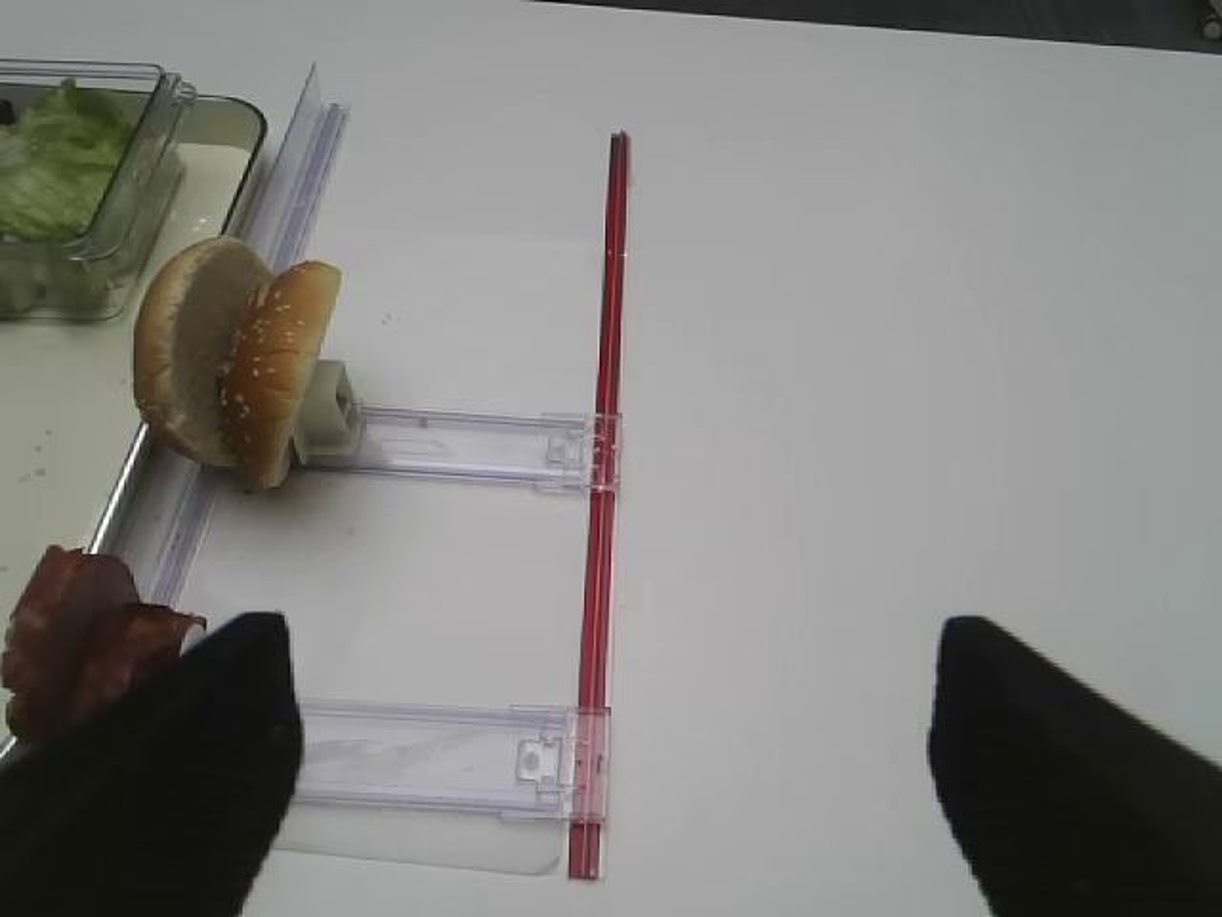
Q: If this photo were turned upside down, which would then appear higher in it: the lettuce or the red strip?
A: The red strip.
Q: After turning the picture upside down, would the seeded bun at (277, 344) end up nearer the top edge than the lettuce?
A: Yes.
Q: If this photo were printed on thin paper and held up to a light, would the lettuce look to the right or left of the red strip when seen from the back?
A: Right.
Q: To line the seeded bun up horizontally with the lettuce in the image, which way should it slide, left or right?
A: Left.
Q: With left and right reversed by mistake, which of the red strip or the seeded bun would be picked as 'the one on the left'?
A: The red strip.
